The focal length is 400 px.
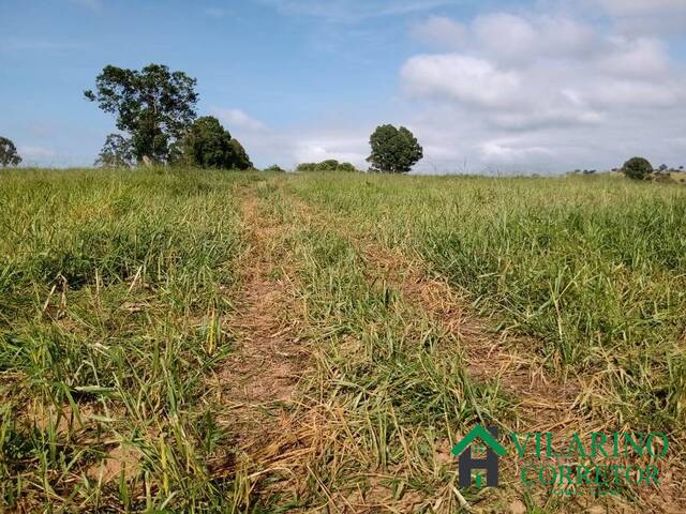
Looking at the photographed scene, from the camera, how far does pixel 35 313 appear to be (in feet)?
7.98

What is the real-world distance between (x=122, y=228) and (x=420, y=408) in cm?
304

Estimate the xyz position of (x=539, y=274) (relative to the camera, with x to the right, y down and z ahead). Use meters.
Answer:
(1.34, 0.12, 2.73)

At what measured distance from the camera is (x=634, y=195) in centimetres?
602

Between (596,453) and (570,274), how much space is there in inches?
53.3

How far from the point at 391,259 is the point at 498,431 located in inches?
83.1

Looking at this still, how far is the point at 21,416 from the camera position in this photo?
1745 millimetres

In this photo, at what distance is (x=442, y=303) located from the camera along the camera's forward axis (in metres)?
2.84

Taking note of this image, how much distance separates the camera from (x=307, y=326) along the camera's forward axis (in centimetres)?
258

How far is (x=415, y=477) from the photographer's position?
59.6 inches

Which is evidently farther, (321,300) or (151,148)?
(151,148)

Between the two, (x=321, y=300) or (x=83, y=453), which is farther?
(x=321, y=300)

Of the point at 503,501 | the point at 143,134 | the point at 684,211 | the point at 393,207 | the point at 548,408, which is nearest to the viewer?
the point at 503,501

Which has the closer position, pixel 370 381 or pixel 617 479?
pixel 617 479

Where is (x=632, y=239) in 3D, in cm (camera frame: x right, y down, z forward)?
(235, -14, 325)

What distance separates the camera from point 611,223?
12.0 feet

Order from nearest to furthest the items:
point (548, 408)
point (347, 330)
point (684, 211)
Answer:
1. point (548, 408)
2. point (347, 330)
3. point (684, 211)

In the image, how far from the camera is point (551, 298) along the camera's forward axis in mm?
2488

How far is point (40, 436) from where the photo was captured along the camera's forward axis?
1.62 metres

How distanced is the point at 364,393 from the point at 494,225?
7.77ft

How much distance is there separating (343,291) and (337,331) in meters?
0.51

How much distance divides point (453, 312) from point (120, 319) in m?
2.15

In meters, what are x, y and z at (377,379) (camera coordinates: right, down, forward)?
(0.17, 0.61, 1.98)
